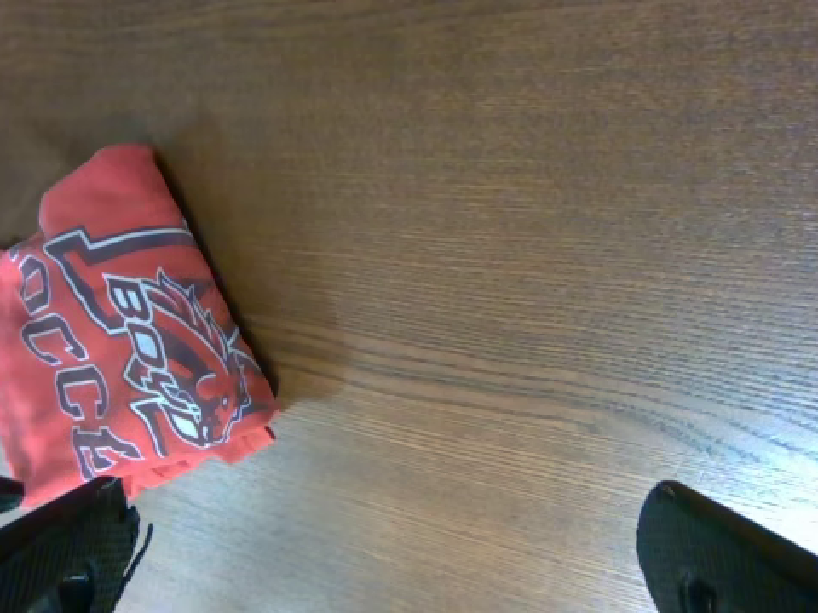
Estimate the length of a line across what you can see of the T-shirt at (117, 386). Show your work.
Actual size ≈ 15.3 cm
Edges: (40, 232), (164, 480)
Size in the image = √((164 − 40)² + (480 − 232)²) = 277 px
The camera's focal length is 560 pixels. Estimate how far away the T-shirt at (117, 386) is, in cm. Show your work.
Distance = focal length × actual size / size in the image = 560 × 15.3 / 277 = 30.9 cm
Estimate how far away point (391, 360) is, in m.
0.278
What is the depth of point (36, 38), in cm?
32.1
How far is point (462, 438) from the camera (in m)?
0.273
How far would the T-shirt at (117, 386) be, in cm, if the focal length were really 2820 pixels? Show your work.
Distance = focal length × actual size / size in the image = 2820 × 15.3 / 277 = 155.8 cm
